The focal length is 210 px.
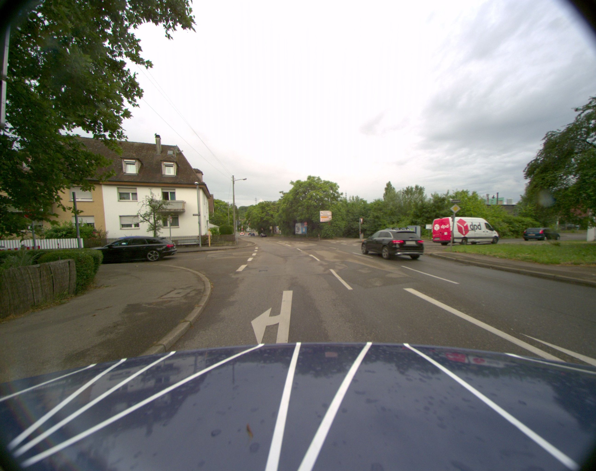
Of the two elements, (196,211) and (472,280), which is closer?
(472,280)

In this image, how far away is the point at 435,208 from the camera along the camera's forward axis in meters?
32.5

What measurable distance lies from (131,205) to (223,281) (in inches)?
814

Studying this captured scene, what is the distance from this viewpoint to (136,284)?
6755 millimetres

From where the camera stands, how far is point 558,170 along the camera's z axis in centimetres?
1091

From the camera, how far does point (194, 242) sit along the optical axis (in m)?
23.6

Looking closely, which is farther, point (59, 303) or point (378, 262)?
point (378, 262)

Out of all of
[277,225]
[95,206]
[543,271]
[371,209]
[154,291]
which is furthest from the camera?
[277,225]

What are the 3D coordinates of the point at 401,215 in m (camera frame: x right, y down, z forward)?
(19.39, -4.20, 39.52)

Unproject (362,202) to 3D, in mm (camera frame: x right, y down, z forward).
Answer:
(14185, -7984, 46878)

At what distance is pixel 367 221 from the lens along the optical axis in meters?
41.0

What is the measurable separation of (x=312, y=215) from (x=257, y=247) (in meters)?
16.2

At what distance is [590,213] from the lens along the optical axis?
9.19 m

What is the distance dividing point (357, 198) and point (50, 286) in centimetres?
5143

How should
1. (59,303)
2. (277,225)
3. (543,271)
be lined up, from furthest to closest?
(277,225) > (543,271) > (59,303)

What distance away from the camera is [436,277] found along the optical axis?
743cm

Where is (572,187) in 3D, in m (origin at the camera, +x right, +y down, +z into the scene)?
(12.57, -2.32, 9.63)

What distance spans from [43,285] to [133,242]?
9.18 meters

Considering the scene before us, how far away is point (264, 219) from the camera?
2772 inches

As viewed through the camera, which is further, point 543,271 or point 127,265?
point 127,265

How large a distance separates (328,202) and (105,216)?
29317 millimetres

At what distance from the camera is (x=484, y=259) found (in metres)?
10.1

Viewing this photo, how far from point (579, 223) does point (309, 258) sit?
44.9ft
